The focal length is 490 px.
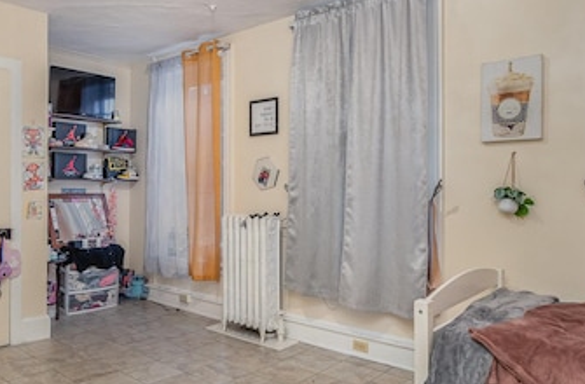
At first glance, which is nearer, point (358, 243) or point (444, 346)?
point (444, 346)

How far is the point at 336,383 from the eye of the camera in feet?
10.0

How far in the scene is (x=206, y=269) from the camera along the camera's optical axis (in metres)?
4.31

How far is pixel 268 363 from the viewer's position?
3.32 metres

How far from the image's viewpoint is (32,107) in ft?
11.4

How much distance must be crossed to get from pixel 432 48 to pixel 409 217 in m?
1.06

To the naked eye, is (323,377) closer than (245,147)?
Yes

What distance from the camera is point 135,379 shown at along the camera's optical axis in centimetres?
291

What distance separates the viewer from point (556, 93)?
9.38 ft

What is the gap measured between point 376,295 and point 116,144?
3011mm

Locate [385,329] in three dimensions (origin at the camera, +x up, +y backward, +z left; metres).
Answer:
(-0.92, -3.42, -0.59)

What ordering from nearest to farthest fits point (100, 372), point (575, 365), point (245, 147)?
1. point (575, 365)
2. point (100, 372)
3. point (245, 147)

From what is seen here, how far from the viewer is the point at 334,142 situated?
356cm

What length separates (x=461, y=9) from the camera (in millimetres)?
3146

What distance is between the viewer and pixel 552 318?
2275 millimetres

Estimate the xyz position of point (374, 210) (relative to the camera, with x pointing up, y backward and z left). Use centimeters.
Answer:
(-12, -336, -51)

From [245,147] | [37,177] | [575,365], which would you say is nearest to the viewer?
[575,365]

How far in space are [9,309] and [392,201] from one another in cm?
282

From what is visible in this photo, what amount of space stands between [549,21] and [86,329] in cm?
381

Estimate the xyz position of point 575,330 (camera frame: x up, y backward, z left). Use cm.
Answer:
(-54, -210, -107)

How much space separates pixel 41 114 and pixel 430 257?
295 cm

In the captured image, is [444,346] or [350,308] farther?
[350,308]

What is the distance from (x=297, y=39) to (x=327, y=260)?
5.41 ft
